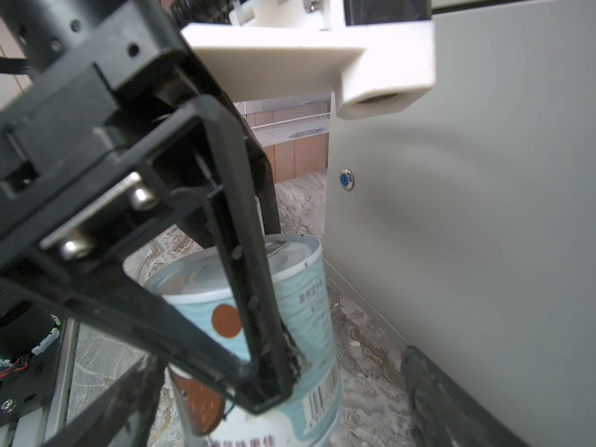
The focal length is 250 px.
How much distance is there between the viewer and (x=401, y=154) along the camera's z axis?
0.253 m

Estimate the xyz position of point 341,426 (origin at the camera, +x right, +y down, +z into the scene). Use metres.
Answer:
(0.043, 0.196, 0.265)

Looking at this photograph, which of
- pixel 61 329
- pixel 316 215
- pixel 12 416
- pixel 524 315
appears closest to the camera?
pixel 524 315

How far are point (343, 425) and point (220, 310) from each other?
0.267 metres

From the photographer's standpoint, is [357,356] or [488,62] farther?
[357,356]

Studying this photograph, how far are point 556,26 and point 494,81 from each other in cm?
3.3

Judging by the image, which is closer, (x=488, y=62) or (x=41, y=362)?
(x=488, y=62)

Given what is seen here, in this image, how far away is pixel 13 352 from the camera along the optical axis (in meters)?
0.281

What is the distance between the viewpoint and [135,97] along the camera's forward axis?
0.195 ft

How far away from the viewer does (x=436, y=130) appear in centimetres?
21.8

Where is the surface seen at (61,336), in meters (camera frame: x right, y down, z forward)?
(-0.336, 0.151, 0.331)

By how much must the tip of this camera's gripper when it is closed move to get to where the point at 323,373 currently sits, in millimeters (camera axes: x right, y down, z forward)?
(17, 1, -5)

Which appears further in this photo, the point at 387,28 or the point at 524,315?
the point at 524,315

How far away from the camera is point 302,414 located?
0.084 m

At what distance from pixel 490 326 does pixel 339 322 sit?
0.180 m

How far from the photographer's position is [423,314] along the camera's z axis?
0.937 ft

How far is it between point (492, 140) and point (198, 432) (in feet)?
0.764

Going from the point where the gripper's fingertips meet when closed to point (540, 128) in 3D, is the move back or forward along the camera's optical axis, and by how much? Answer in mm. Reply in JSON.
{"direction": "forward", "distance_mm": 69}

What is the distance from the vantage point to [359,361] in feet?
1.049

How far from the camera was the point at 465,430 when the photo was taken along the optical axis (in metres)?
0.068

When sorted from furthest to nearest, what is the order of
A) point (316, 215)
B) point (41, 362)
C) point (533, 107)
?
1. point (316, 215)
2. point (41, 362)
3. point (533, 107)

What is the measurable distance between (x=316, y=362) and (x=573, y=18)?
0.208 metres

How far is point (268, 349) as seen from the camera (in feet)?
0.227

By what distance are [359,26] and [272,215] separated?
0.297 feet

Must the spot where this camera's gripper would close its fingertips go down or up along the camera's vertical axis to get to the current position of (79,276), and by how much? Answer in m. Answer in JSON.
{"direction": "up", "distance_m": 0.036}

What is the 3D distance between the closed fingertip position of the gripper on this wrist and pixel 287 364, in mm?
27

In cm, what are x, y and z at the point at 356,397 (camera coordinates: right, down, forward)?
(6.3, 18.1, 28.7)
